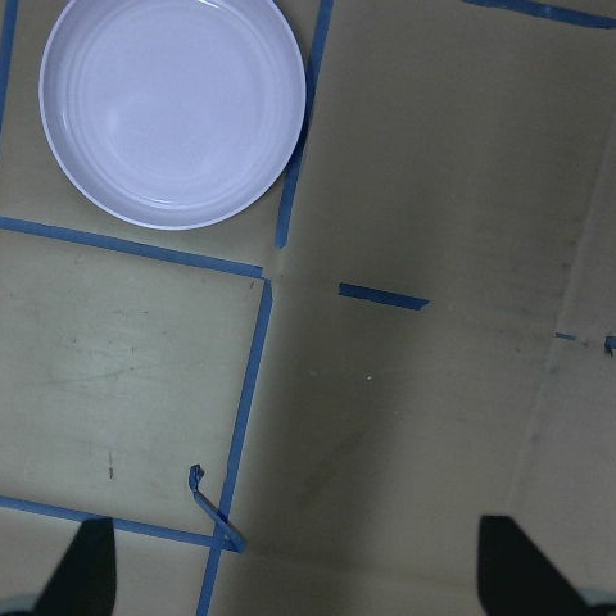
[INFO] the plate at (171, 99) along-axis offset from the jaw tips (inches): 13
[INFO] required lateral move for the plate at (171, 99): left
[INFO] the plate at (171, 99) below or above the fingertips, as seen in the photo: above
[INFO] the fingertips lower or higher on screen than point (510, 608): higher
